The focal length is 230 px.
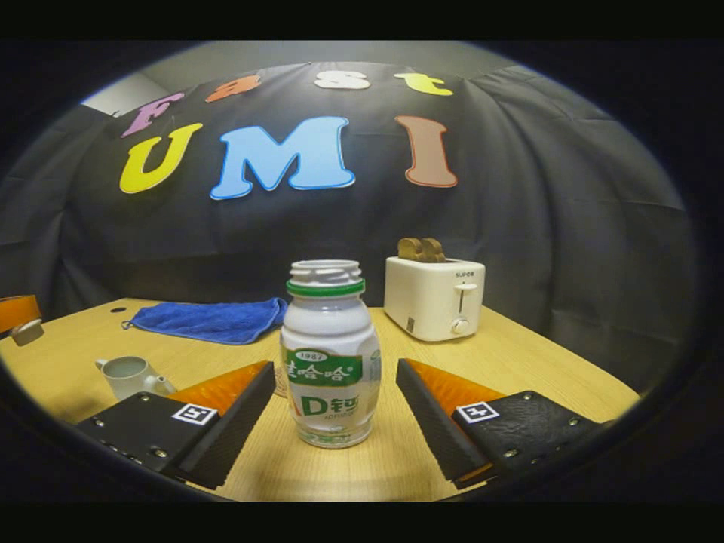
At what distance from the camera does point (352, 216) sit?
1.633 feet

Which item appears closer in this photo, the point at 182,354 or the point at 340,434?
the point at 340,434

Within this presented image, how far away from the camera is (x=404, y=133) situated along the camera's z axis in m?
0.465

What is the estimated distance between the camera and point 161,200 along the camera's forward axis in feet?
1.315

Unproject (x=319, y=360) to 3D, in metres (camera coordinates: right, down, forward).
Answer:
(-0.021, 0.052, 0.108)

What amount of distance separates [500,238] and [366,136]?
1.508 feet

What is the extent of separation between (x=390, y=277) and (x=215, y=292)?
42.8 centimetres

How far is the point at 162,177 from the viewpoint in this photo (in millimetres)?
381

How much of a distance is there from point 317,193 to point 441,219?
0.301 meters

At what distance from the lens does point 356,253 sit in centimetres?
51.6

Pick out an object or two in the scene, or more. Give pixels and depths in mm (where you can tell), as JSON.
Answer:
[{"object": "capless white water bottle", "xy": [331, 370]}, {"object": "small pale lid", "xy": [27, 331]}, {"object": "table", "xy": [516, 354]}, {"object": "white teapot", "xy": [128, 375]}, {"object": "white toaster", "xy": [434, 298], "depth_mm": 333}]

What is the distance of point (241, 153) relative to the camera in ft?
1.371

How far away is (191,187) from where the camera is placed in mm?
413

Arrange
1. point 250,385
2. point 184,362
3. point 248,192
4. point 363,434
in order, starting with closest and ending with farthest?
point 250,385 < point 363,434 < point 184,362 < point 248,192

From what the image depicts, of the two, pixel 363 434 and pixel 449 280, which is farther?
pixel 449 280

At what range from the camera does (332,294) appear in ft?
0.373

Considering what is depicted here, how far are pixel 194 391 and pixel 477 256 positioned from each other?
0.626 m

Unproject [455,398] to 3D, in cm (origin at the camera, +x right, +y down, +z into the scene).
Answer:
(5.0, 6.7, 8.6)
